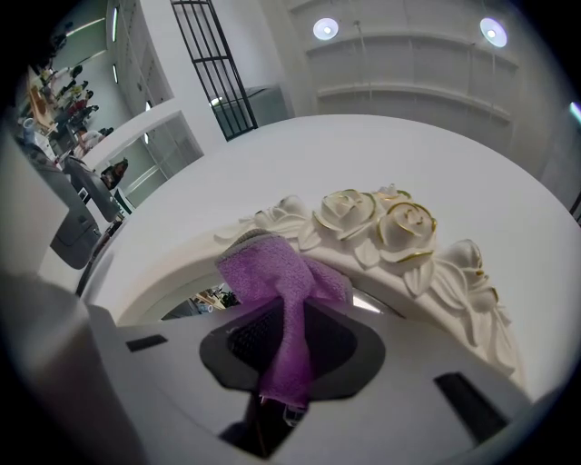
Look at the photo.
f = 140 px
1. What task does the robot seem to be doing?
It seems to be wiping a mirror with a purple cloth.
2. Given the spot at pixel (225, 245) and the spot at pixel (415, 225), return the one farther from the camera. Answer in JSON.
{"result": "spot at pixel (225, 245)"}
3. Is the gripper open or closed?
Closed on something it is holding
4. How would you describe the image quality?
Wide-angle, brightly lit, with dark corners and slight blur
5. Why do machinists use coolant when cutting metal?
It carries away heat and reduces friction, which helps the cutting tool last longer.
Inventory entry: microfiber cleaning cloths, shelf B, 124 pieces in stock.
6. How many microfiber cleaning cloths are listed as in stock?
124 pieces
